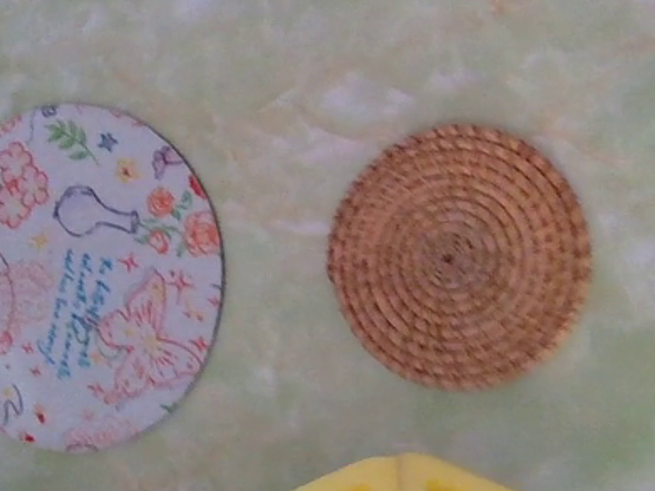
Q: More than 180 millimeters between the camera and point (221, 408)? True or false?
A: true
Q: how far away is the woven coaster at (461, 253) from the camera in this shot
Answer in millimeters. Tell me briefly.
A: Roughly 263 millimeters from the viewpoint.
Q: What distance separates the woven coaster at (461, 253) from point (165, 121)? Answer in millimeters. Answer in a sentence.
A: It's about 158 millimeters.
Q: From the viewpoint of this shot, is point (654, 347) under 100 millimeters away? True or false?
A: false
